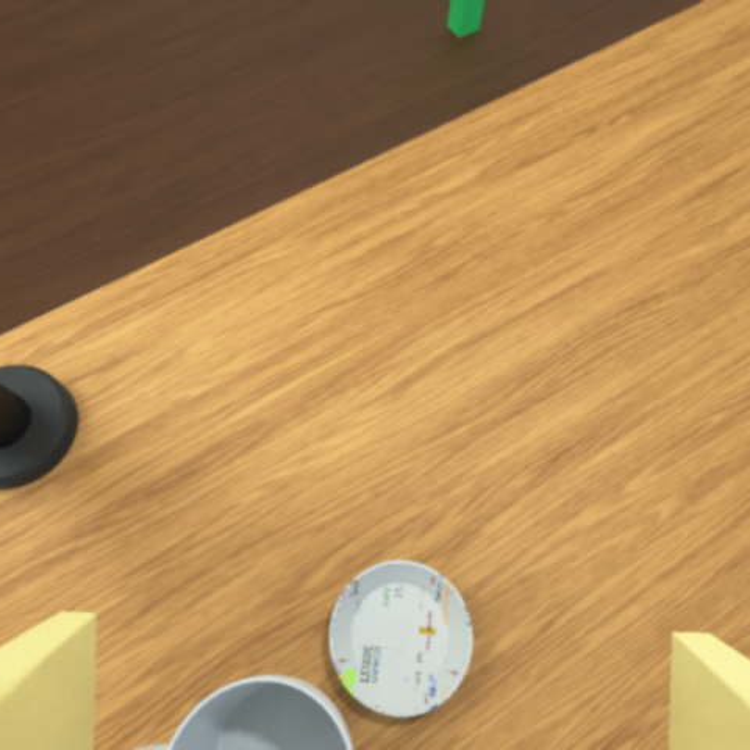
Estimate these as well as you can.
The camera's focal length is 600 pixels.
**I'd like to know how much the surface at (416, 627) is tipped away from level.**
0 degrees

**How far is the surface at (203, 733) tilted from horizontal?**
84 degrees

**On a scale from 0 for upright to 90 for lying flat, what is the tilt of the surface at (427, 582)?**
42 degrees

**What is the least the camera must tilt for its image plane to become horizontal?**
23 degrees

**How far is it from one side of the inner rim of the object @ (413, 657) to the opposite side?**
86 mm

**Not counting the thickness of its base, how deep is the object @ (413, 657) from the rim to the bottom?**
14 mm

